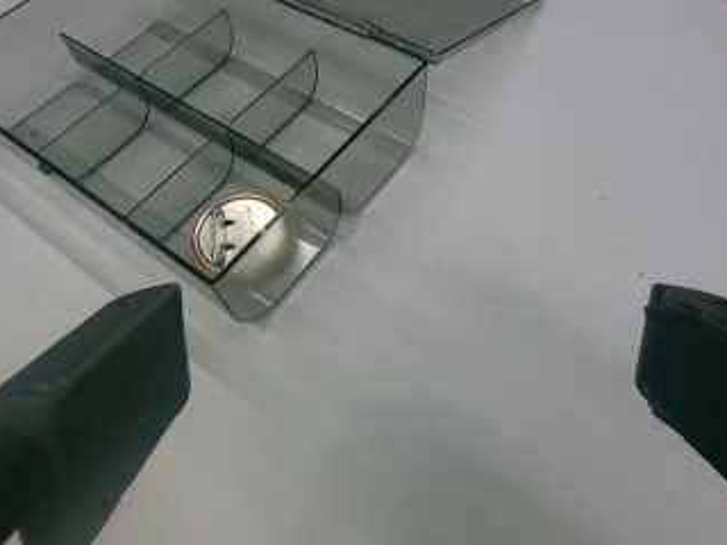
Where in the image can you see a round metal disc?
(239, 235)

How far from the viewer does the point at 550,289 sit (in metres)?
0.191

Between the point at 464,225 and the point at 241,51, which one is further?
the point at 241,51

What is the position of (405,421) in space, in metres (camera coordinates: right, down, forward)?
(0.015, 0.051, 0.171)

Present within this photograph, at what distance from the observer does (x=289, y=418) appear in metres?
0.173

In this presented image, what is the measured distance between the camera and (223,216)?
20.9cm

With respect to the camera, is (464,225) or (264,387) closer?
(264,387)

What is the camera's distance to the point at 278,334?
0.619ft

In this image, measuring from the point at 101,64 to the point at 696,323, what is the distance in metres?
0.269

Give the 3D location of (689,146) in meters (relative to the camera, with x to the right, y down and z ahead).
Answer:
(0.147, -0.057, 0.221)

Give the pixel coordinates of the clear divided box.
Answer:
[171,119]

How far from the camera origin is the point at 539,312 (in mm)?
187

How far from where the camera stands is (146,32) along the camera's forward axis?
0.929 feet

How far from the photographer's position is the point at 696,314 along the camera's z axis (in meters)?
0.078

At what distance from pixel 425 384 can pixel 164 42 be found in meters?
0.239

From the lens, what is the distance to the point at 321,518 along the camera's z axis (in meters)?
0.158

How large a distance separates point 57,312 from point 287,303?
94mm

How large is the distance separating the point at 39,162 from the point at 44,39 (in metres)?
0.120
